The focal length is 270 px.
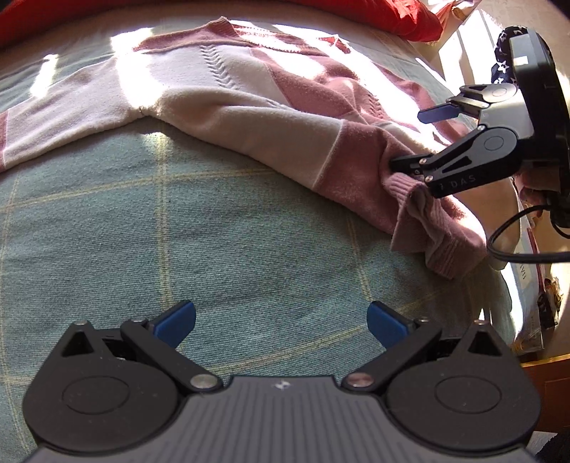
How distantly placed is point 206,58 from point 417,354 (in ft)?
1.191

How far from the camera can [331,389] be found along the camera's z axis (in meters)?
0.056

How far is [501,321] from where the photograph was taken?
27.7cm

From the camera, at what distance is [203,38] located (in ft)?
0.928

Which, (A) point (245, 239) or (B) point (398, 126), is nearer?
(A) point (245, 239)

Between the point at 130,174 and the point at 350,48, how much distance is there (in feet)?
1.390

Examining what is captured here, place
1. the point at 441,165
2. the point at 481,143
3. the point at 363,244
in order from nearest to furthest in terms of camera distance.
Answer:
the point at 481,143
the point at 441,165
the point at 363,244

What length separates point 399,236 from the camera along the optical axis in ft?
0.713

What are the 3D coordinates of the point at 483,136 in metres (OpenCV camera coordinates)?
(0.158, -0.082, 0.152)

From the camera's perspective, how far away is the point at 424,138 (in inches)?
9.99

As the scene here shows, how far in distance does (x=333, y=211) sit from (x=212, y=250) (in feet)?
0.373

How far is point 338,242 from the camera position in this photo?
0.745ft

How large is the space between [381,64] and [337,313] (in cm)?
50.1

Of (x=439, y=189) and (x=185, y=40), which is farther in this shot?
(x=185, y=40)

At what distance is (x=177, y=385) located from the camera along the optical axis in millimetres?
60

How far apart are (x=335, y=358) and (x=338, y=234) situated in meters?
0.106

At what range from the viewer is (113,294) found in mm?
155

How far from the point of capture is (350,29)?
478 mm

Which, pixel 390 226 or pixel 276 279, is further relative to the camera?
pixel 390 226

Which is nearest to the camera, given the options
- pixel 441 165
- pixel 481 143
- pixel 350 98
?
pixel 481 143

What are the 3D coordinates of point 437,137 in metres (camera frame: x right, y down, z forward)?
(0.239, -0.160, 0.336)

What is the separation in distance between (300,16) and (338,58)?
0.209m

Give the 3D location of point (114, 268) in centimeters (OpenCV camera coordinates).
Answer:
(-12.0, 2.0, 16.2)
